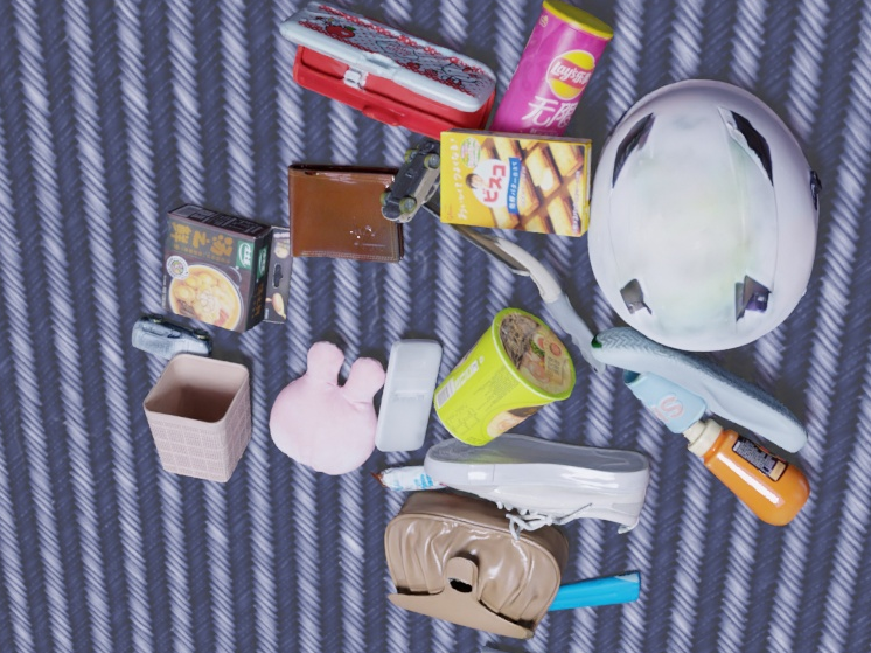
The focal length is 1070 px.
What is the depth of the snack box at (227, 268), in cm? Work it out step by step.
Edge pixels: (163, 268), (291, 268)
True span ≈ 13.7 cm
Apparent span = 291 - 163 = 128 px
Distance from the camera = focal length * true span / apparent span = 1070 * 13.7 / 128 = 114.5 cm
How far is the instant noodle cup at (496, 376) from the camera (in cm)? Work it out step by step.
Edge pixels: (551, 327), (459, 440)
True span ≈ 15.2 cm
Apparent span = sqrt((551 - 459)^2 + (440 - 327)^2) = 146 px
Distance from the camera = focal length * true span / apparent span = 1070 * 15.2 / 146 = 111.4 cm
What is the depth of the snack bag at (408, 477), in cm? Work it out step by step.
Edge pixels: (374, 475), (443, 486)
True span ≈ 7.9 cm
Apparent span = sqrt((443 - 374)^2 + (486 - 475)^2) = 70 px
Distance from the camera = focal length * true span / apparent span = 1070 * 7.9 / 70 = 120.8 cm
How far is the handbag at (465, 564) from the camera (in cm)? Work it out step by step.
Edge pixels: (385, 532), (561, 583)
True span ≈ 20.5 cm
Apparent span = sqrt((561 - 385)^2 + (583 - 532)^2) = 183 px
Distance from the camera = focal length * true span / apparent span = 1070 * 20.5 / 183 = 119.9 cm
